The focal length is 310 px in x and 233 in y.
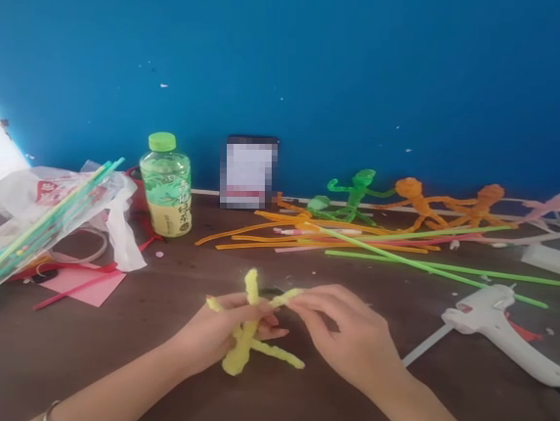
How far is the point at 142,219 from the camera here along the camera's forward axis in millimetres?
456

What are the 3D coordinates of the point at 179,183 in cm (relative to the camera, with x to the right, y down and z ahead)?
(-12.1, -4.3, 36.4)

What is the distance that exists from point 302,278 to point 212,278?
120mm

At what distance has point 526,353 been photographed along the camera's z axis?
1.332 ft

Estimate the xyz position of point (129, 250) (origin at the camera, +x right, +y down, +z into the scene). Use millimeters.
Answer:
(-185, 67, 356)

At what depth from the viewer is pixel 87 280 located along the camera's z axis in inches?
14.32

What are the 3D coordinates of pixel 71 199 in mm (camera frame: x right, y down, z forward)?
(-281, -19, 368)

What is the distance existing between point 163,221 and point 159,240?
49mm

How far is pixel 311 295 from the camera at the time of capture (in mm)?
303

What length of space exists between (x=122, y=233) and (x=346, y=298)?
255 mm

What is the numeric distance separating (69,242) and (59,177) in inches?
5.78

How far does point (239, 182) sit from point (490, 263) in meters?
0.373

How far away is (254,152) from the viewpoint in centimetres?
46.8

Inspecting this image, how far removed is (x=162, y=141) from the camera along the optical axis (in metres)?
0.325

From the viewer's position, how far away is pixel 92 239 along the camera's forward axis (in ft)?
1.375

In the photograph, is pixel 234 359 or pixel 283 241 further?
pixel 283 241

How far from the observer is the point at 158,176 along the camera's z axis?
343 millimetres

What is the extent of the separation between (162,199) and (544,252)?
1.738 feet

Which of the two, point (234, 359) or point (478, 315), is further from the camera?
point (478, 315)

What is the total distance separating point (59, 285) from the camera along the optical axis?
0.349m
